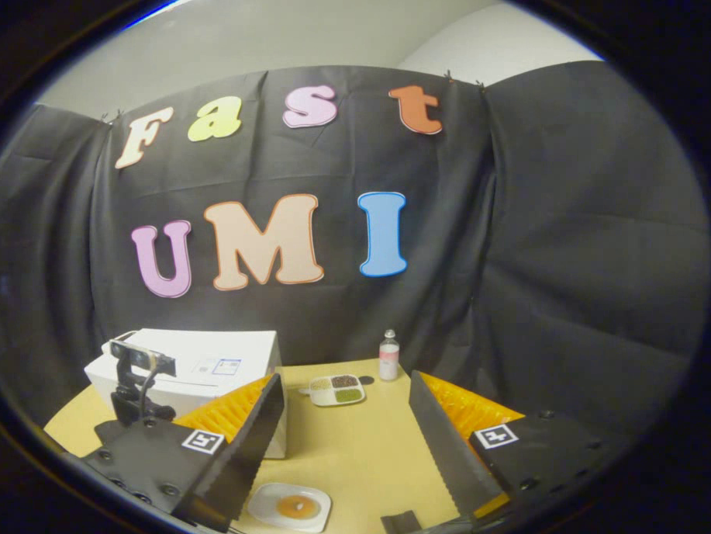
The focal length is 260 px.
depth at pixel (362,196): 0.727 m
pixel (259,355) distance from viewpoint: 0.428 m
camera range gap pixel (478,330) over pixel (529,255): 0.198 m
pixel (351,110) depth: 0.691 m
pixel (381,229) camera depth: 0.750 m
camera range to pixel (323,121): 0.691 m
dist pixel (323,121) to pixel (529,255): 0.824 m
